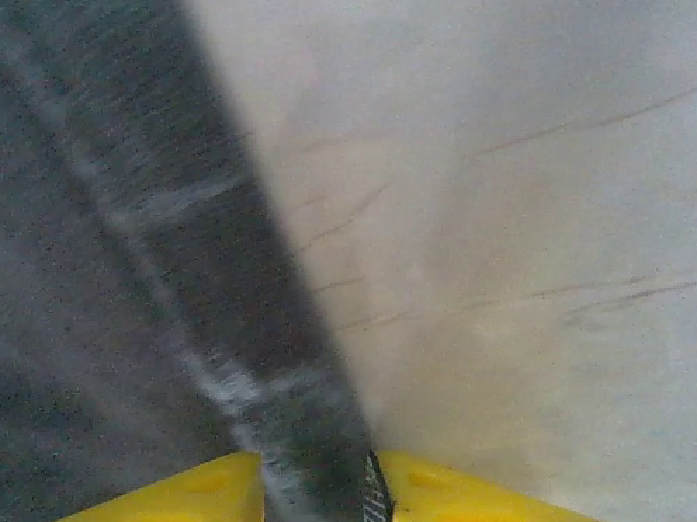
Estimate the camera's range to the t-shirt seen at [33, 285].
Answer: 8.6 cm.
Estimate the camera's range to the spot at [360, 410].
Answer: 8.7 cm.
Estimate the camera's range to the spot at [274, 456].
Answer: 9.9 cm.
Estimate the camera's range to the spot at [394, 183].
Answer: 6.4 cm.
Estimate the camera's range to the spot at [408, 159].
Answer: 6.2 cm.
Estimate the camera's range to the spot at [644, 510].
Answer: 8.7 cm.
